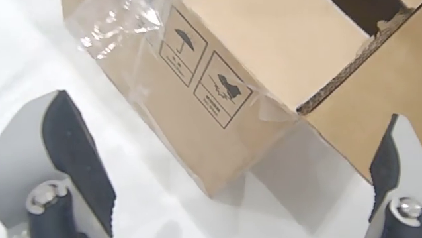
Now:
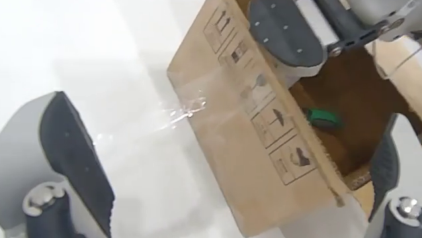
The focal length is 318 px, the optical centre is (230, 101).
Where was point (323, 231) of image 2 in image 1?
[306, 159]
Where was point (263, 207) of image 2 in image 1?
[212, 159]
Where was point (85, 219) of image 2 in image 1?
on the gripper
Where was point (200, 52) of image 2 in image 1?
out of view
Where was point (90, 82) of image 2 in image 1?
out of view
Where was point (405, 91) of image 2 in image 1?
out of view
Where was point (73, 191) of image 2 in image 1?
on the gripper
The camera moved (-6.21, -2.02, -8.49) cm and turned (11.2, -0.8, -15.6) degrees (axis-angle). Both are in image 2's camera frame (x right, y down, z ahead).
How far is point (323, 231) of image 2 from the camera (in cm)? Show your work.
Same point in image 1: (306, 159)
Lens distortion: small
Corrected for the turn = (306, 159) rotated by (-11.2, 0.8, 15.6) degrees = (287, 247)
Shift in x = 287 - 323 = -36 px
Pixels from centre = 287 - 230 = 57 px
Depth = (focal length * move right - pixels from centre * move ahead) / shift = (318 * (-6.21) - 57 * (-8.49)) / (-36) = (-1974.78 - (-483.93)) / (-36) = -1490.85 / (-36) = 41.4 cm
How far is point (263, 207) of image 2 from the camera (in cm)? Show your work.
Same point in image 1: (212, 159)
Lens distortion: small
Corrected for the turn = (212, 159) rotated by (-11.2, 0.8, 15.6) degrees = (191, 219)
Shift in x = 191 - 263 = -72 px
Pixels from centre = 191 - 230 = -39 px
Depth = (focal length * move right - pixels from centre * move ahead) / shift = (318 * (-6.21) - (-39) * (-8.49)) / (-72) = (-1974.78 - 331.11) / (-72) = -2305.89 / (-72) = 32.0 cm
